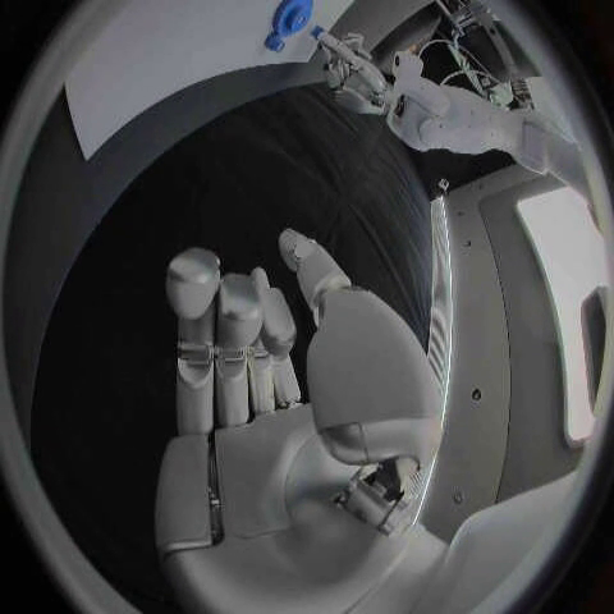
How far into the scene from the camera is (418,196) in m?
1.765

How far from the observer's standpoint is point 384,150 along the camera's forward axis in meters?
1.328

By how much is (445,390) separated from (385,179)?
171.9 cm

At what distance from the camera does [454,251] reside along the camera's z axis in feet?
5.454

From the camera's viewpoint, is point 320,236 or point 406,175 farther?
point 406,175

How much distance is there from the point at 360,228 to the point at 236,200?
2.444 feet

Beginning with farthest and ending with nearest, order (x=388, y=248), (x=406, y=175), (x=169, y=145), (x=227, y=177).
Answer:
(x=406, y=175) > (x=388, y=248) > (x=227, y=177) > (x=169, y=145)

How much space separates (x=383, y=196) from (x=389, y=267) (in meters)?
0.486

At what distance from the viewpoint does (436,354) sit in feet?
4.840

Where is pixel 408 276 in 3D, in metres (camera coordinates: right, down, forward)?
(0.946, -0.208, 1.357)

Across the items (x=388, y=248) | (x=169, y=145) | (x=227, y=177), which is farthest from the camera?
(x=388, y=248)

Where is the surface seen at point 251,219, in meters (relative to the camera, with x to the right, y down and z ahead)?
(-0.194, -0.270, 0.623)

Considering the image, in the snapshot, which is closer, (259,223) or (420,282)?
(259,223)

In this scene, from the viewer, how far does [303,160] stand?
0.786 m

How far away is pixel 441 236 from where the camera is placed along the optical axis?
1.848 meters

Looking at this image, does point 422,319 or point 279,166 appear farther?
point 422,319

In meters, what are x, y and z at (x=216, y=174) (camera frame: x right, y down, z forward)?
(-0.315, -0.392, 0.530)

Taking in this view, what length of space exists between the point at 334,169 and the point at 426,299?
1.485 meters

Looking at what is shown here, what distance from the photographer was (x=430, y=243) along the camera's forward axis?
6.063 feet

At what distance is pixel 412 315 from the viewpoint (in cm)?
136.4

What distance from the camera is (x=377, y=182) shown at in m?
1.182

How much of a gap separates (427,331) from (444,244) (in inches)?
41.08

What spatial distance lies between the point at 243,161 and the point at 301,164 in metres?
0.312
